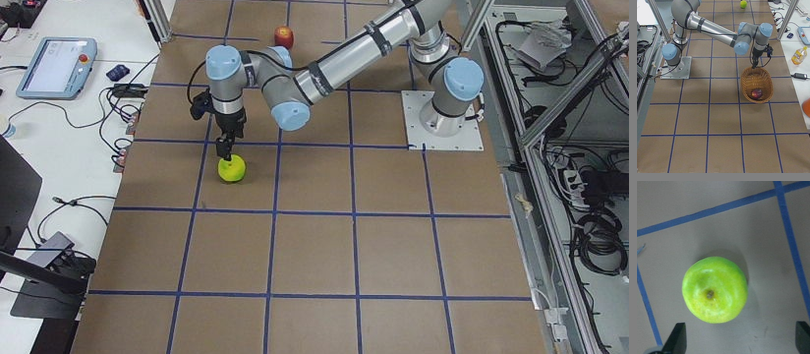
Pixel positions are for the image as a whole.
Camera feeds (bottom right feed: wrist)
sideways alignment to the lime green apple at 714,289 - 0.026m left
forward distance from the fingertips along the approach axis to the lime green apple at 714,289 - 0.056m
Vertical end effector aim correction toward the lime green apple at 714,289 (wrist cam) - Up
